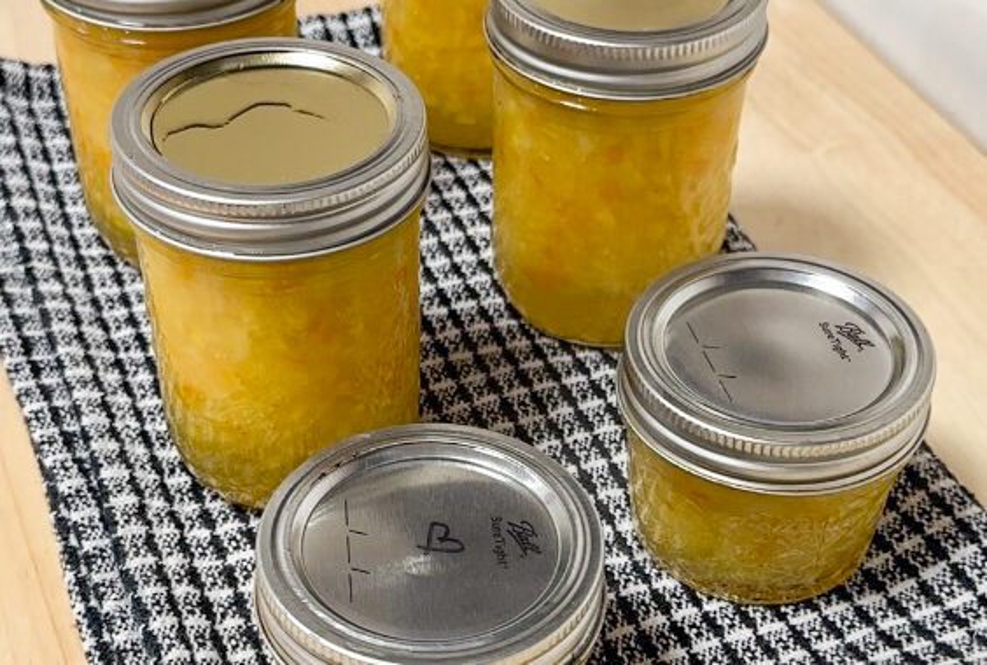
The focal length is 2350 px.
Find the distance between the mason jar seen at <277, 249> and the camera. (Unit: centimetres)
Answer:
From the viewpoint of this photo, the mason jar seen at <277, 249> is 53.6 cm away.
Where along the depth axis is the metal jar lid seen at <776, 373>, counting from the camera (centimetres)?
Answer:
From the lens, the metal jar lid seen at <776, 373> is about 55.3 cm away.
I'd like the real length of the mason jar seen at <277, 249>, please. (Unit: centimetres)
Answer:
The overall length of the mason jar seen at <277, 249> works out to 10.8 cm.
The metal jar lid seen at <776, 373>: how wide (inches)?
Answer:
To fit around the metal jar lid seen at <776, 373>, the fingers should spread 2.8 in.
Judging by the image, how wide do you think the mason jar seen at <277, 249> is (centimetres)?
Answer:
The width of the mason jar seen at <277, 249> is 6.6 cm.
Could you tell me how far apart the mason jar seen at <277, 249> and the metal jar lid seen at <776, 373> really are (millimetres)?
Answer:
A straight line from the mason jar seen at <277, 249> to the metal jar lid seen at <776, 373> would be 120 mm long.
